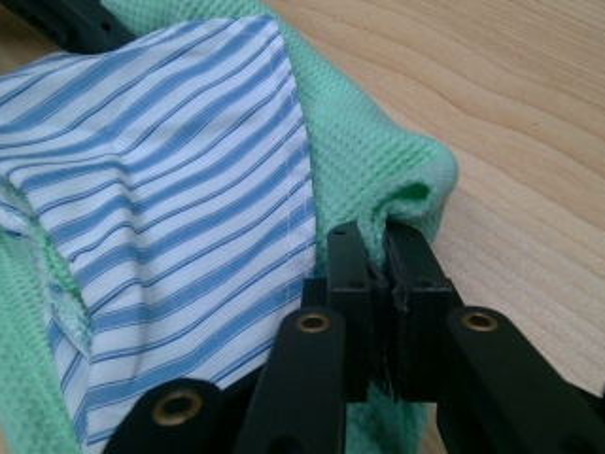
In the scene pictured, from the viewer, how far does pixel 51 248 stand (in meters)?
0.10

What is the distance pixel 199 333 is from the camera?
3.72 inches

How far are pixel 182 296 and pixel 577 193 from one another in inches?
4.83

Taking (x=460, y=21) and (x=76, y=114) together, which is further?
(x=460, y=21)

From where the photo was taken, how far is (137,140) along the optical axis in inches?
5.02

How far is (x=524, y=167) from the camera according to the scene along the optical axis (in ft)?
0.43

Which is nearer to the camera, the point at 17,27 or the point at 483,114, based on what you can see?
the point at 483,114

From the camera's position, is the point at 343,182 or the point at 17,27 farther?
the point at 17,27

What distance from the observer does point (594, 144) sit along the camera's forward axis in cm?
13.2

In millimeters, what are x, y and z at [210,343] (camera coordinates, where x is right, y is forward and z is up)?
(-20, 94, -26)

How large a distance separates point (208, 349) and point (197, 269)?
1.9cm

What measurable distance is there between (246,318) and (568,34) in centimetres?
16.7

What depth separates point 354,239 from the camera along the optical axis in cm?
9.2

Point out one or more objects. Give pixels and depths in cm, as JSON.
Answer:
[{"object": "striped cloth", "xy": [155, 178], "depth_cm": 12.2}, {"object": "green cloth", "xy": [392, 161], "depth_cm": 9.7}]

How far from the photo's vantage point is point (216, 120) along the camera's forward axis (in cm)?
12.6

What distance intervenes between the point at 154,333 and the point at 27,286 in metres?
0.04

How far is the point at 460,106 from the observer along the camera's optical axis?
0.479 ft

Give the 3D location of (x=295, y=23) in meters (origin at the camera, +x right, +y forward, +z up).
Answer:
(-0.003, 0.177, 0.087)
